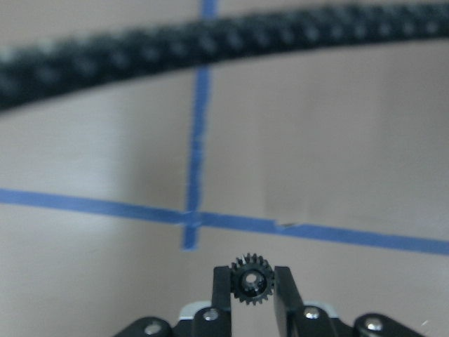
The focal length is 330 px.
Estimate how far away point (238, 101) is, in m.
0.202
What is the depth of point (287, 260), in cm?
21.7
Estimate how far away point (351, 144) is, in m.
0.205
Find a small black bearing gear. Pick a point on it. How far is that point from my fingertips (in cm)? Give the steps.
Where the fingertips would meet: pixel (251, 286), depth: about 16.0 cm
Small black bearing gear: pixel (253, 275), depth: about 14.8 cm
Ahead = object depth - fingertip depth = 14.8 - 16.0 = -1.2 cm
Right of the fingertips: about 0.0 cm
Down from the fingertips: about -0.9 cm
Distance = sqrt(ahead^2 + right^2 + down^2) = sqrt((-1.2)^2 + 0.0^2 + (-0.9)^2) = 1.5 cm
